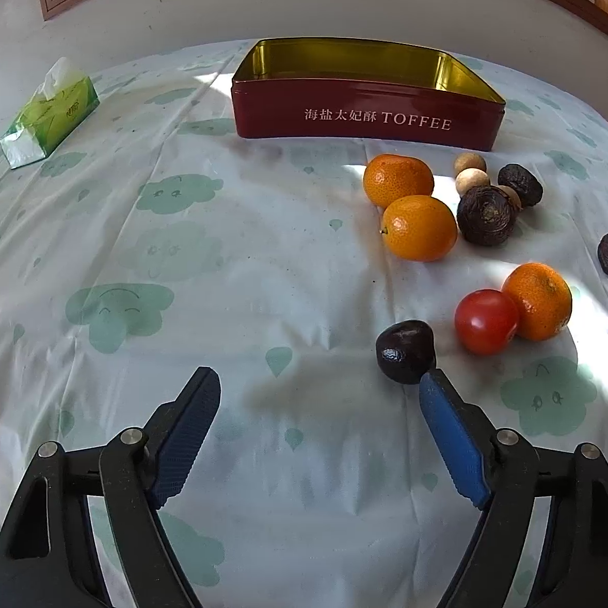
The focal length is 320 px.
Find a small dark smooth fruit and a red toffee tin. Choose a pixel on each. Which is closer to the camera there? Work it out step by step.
Small dark smooth fruit: at (404, 348), depth ≈ 11.3 cm
Red toffee tin: at (292, 87), depth ≈ 18.6 cm
Depths: 11.3 < 18.6
Closer: small dark smooth fruit
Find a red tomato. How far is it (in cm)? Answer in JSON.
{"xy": [485, 315], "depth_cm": 11.6}
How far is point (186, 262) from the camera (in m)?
0.163
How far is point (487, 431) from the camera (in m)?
0.072
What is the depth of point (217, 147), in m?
0.224
